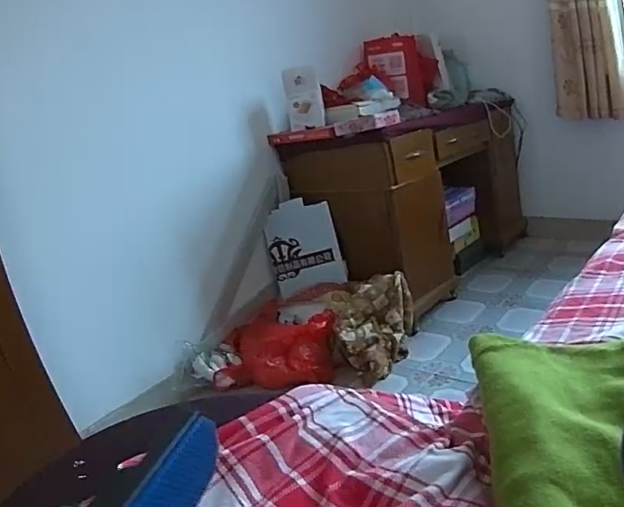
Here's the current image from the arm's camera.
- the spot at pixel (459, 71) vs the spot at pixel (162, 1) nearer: The spot at pixel (162, 1).
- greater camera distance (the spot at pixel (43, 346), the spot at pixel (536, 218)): The spot at pixel (536, 218).
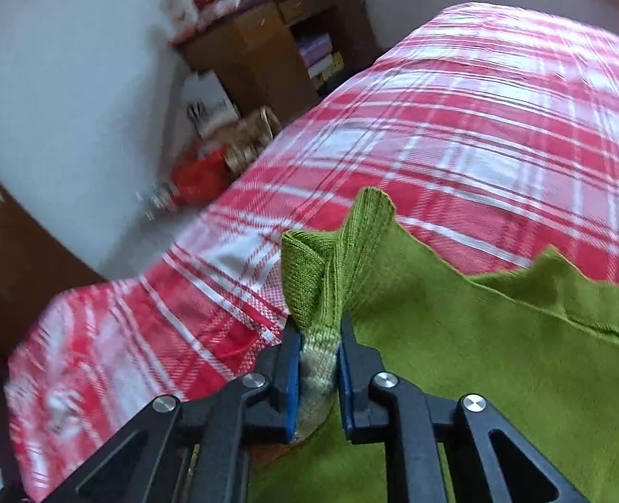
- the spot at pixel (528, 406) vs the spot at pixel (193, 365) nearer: The spot at pixel (528, 406).
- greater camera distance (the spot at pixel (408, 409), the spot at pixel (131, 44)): The spot at pixel (131, 44).
